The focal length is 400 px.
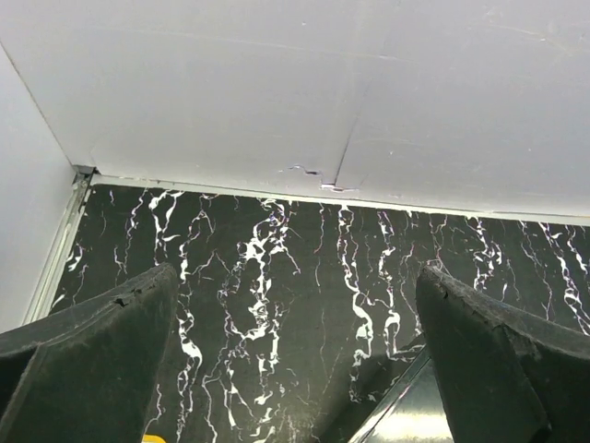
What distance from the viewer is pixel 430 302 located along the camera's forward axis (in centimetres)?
13.5

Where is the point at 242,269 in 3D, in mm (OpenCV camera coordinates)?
(-71, 66, 544)

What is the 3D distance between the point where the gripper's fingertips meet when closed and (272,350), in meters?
0.371

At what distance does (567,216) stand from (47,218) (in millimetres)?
804

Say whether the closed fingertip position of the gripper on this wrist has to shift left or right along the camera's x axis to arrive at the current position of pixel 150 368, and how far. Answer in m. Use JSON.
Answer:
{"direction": "left", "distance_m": 0.045}

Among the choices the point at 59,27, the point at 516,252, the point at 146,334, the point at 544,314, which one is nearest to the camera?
the point at 146,334

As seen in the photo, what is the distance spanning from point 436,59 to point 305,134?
0.606 feet

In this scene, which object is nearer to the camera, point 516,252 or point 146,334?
point 146,334

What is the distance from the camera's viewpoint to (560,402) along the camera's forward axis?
7.0cm

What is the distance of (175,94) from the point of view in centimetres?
48.8

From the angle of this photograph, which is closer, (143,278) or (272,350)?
(143,278)

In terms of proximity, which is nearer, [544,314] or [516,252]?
[544,314]

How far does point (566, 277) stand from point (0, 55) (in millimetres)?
795

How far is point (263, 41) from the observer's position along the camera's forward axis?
1.402ft

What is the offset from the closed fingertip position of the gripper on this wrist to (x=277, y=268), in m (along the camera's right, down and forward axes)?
(-0.024, 0.045, 0.402)

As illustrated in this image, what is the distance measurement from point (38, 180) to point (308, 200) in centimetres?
36.6

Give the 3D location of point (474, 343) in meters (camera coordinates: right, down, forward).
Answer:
(0.047, 0.032, 0.102)

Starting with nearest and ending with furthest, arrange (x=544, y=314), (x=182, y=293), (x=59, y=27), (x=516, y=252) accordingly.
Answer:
1. (x=59, y=27)
2. (x=182, y=293)
3. (x=544, y=314)
4. (x=516, y=252)

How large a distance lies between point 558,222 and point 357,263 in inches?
14.33

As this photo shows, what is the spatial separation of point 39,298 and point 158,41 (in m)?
0.339

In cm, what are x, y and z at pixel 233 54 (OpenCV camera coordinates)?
(-6.8, -18.4, 44.1)

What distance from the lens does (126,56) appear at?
0.445 meters

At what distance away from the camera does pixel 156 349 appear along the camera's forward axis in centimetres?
12.6

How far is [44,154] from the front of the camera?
1.728 feet

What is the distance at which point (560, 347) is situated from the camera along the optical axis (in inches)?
2.96

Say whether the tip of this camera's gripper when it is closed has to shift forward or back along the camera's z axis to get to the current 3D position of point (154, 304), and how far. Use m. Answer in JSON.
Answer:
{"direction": "back", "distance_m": 0.025}

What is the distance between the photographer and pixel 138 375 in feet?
0.369
